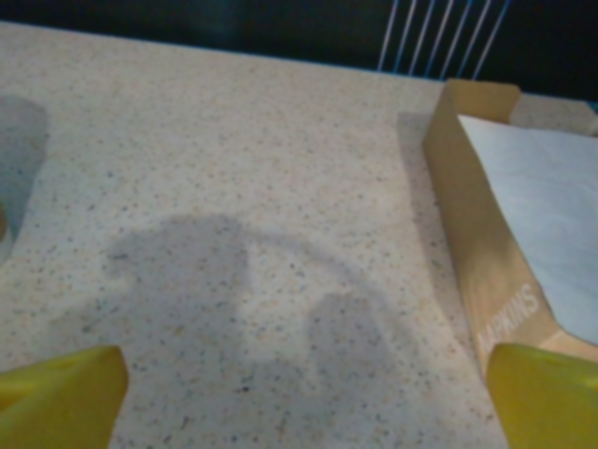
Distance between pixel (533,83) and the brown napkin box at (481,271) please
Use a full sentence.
In the real scene, pixel (533,83) and the brown napkin box at (481,271) are separated by 34.9 centimetres, point to point.
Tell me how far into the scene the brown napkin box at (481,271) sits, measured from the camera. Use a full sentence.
The brown napkin box at (481,271) sits 19.0 centimetres from the camera.
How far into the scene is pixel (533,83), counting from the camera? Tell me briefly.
Measured from the camera, pixel (533,83) is 42.2 centimetres away.
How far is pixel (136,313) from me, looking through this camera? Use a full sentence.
Relative to the camera, pixel (136,313) sits at a depth of 18.2 centimetres.
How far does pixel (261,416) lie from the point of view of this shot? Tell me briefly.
Pixel (261,416) is at a depth of 15.6 centimetres.
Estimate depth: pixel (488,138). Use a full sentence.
From where the picture was taken, pixel (488,138) is about 27.2 centimetres away.
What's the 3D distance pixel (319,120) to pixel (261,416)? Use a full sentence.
Pixel (261,416) lies at a distance from pixel (319,120) of about 24.3 centimetres.
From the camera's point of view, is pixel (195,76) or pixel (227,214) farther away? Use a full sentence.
Of pixel (227,214) and pixel (195,76), the one sitting further away is pixel (195,76).
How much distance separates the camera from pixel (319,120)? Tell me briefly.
The camera sees pixel (319,120) at a depth of 32.1 centimetres.
